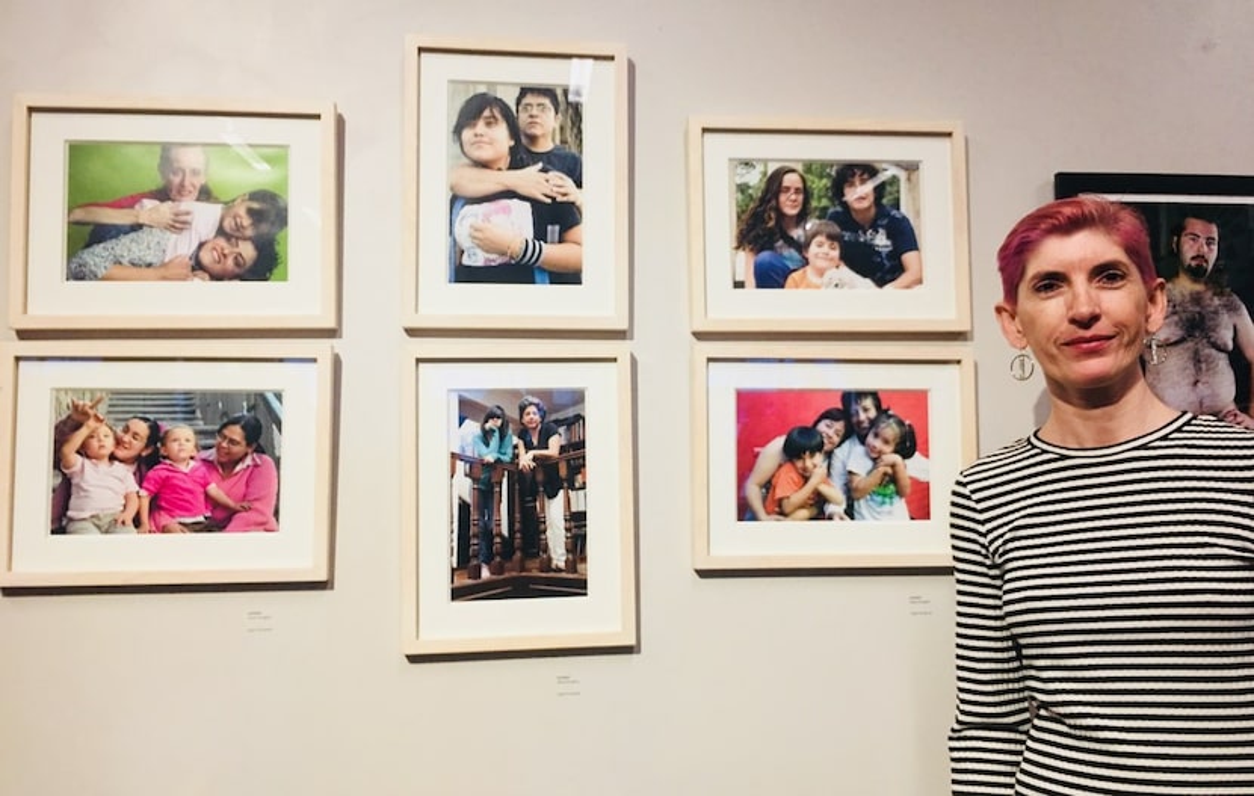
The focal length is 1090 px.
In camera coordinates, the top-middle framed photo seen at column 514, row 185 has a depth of 6 feet.
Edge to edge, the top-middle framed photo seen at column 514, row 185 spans 1 foot.
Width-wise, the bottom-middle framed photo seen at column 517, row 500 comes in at 1 foot.
